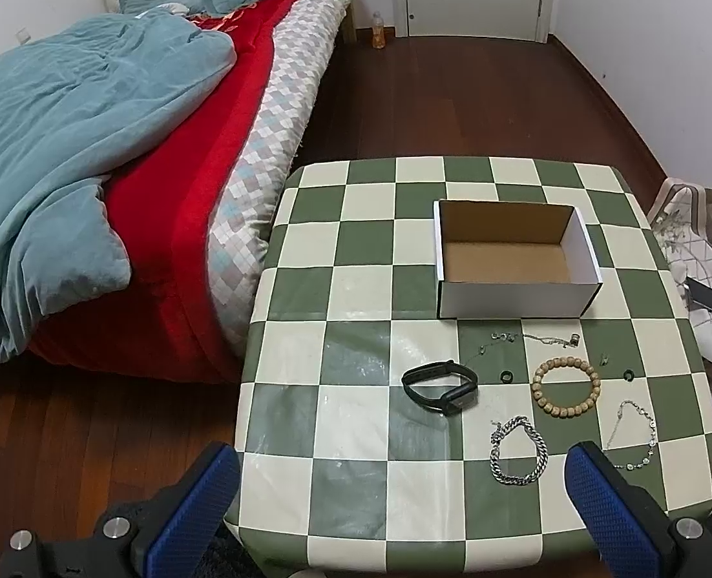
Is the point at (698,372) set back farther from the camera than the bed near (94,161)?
no
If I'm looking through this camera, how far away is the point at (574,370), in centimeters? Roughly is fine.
Its depth is about 38 cm.
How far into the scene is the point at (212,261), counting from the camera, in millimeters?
526 mm, roughly.
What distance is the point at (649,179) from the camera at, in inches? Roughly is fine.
Looks like 45 in.
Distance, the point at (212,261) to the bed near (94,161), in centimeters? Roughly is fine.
Roughly 31 cm.
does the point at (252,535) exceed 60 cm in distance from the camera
no
